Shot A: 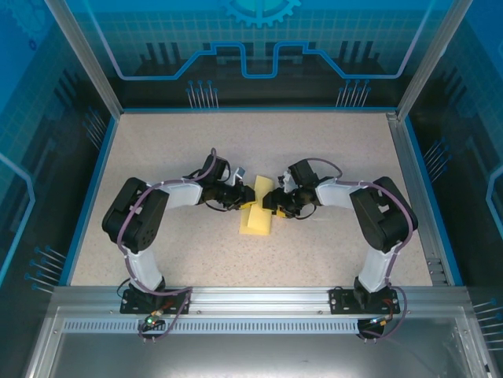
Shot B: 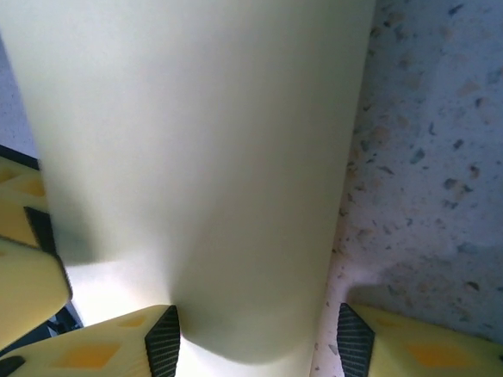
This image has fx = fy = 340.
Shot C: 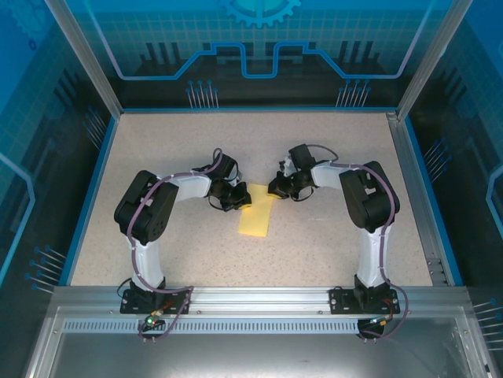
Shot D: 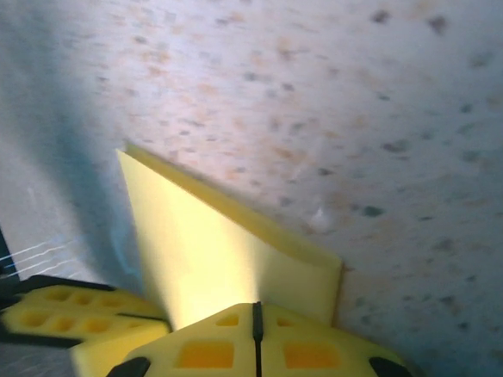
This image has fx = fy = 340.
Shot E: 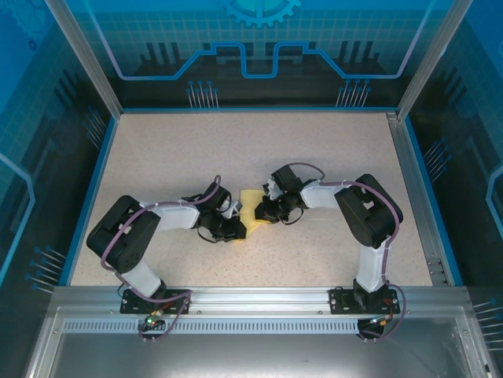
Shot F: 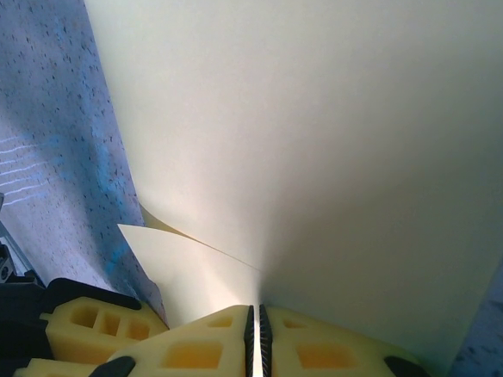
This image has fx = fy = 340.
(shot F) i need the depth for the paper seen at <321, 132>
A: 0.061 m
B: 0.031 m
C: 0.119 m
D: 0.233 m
A
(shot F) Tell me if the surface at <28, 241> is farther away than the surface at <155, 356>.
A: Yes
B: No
A
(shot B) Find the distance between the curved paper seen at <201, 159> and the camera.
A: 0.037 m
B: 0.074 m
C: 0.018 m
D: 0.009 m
B
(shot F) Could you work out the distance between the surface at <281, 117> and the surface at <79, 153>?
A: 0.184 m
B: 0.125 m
B
